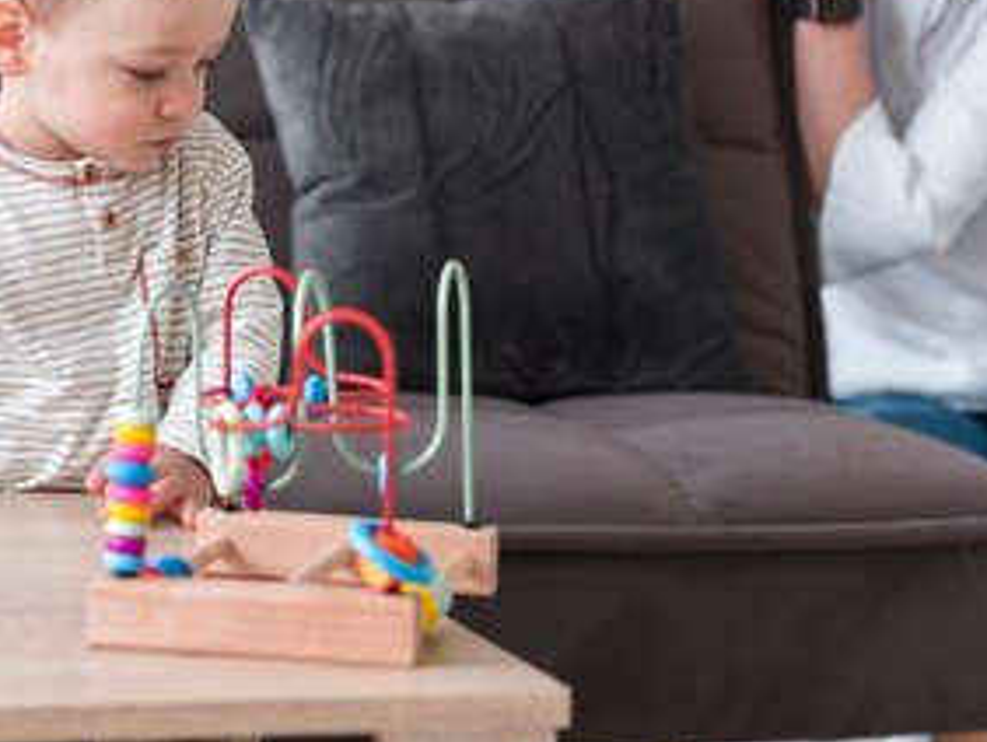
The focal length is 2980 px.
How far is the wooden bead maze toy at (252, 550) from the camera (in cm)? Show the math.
Opposite edges: (87, 589), (496, 586)
Actual size ≈ 17.7 cm
Size in pixels = √((496 - 87)² + (589 - 586)²) = 409 px
Depth = focal length × actual size / size in pixels = 2980 × 17.7 / 409 = 129.0 cm
